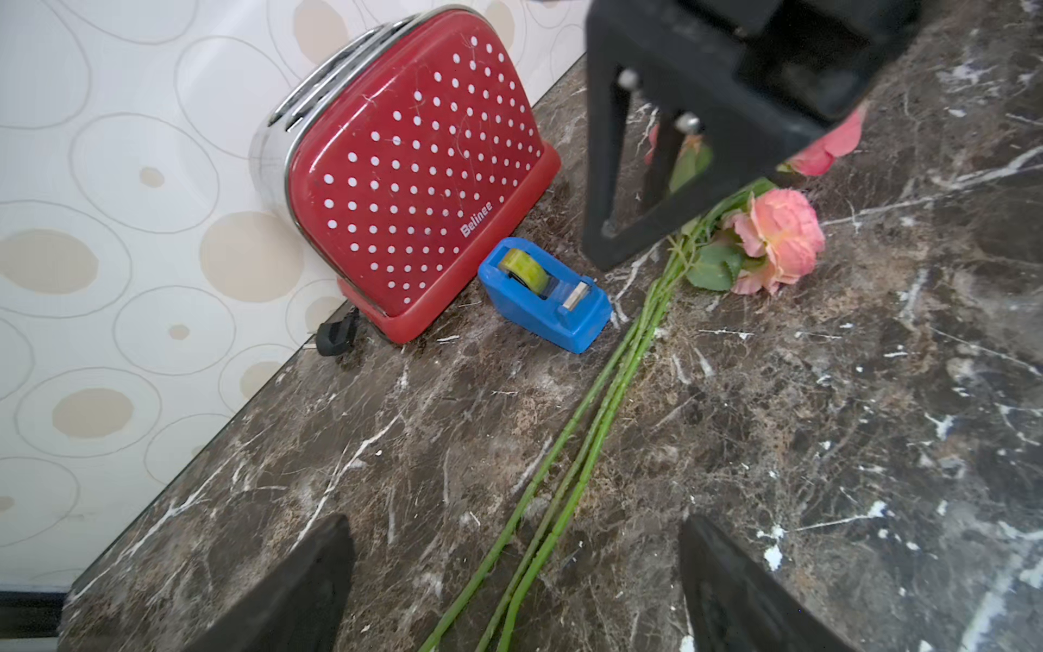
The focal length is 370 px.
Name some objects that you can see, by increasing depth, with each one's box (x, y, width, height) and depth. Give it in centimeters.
1. pink flower: [724, 189, 101, 105]; 23.9 cm
2. red polka dot toaster: [250, 6, 311, 337]; 30.4 cm
3. blue tape dispenser: [478, 237, 134, 117]; 30.8 cm

